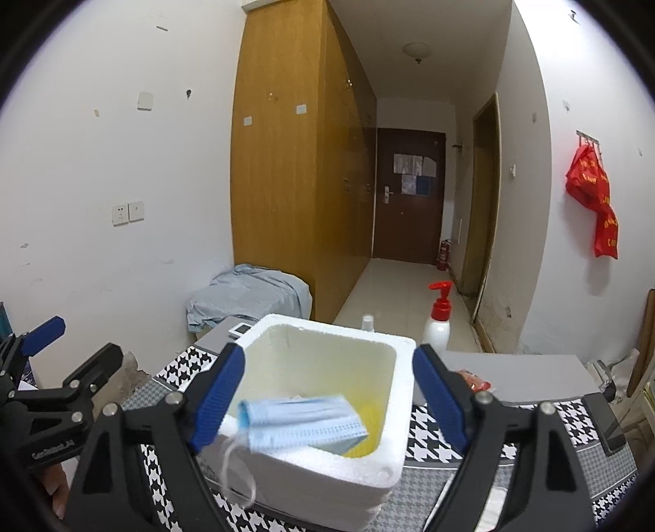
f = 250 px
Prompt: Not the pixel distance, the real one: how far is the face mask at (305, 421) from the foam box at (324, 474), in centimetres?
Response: Roughly 4.8 centimetres.

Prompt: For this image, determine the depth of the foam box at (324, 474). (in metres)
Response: The camera is 0.113 metres from the foam box at (324, 474).

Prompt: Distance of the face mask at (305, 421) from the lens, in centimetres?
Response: The face mask at (305, 421) sits about 15.7 centimetres away.

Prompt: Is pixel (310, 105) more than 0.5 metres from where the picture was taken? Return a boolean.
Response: True

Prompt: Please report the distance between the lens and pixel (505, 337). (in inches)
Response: Pixel (505, 337) sits about 50.1 inches away.

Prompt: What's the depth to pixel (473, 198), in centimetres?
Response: Around 222.0 centimetres.

